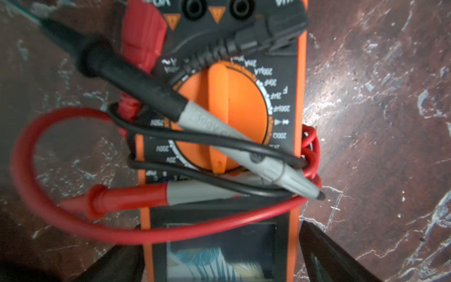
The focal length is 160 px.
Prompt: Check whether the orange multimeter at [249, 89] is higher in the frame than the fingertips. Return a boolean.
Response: true

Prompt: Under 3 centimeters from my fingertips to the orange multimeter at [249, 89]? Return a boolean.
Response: false

